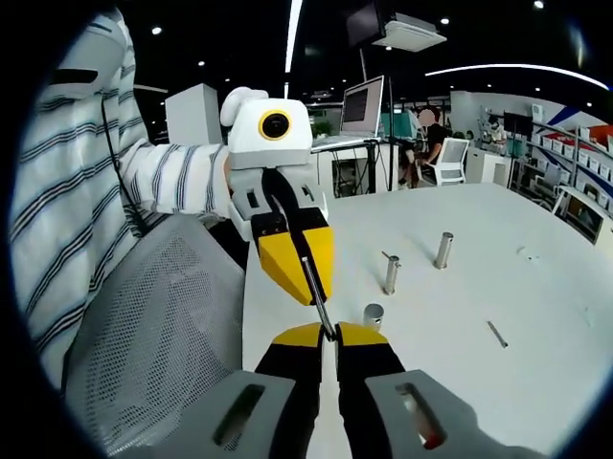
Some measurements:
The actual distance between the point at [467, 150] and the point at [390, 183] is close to 204.9 cm.
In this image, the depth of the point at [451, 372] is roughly 15.1 cm.
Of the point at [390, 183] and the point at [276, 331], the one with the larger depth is the point at [390, 183].
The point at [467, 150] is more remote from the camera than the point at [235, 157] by 231.6 cm.
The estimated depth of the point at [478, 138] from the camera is 345.4 cm.
